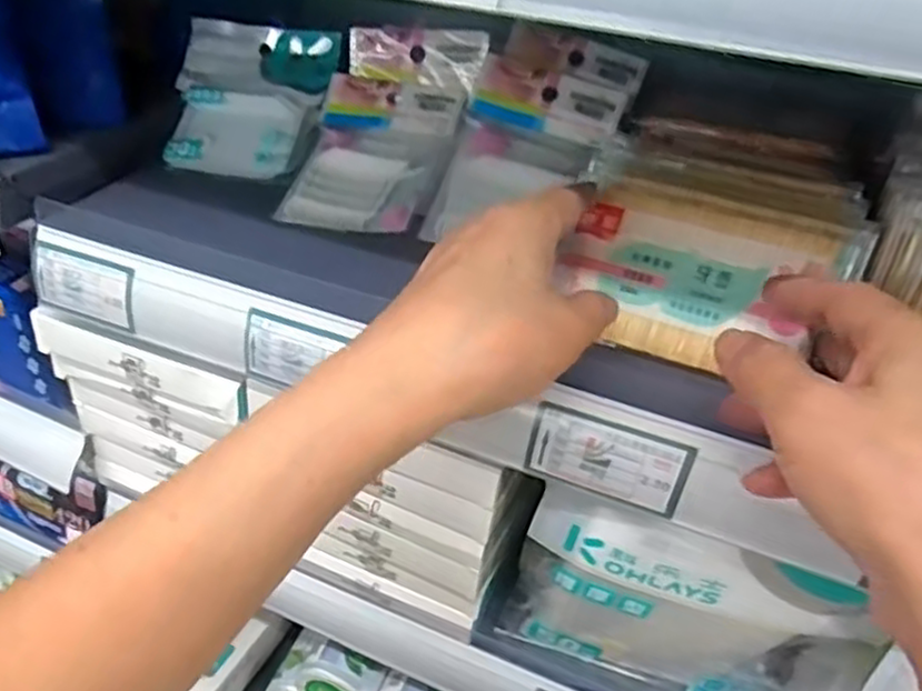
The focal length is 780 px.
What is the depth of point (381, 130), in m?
0.441
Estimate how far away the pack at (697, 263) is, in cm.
33.9
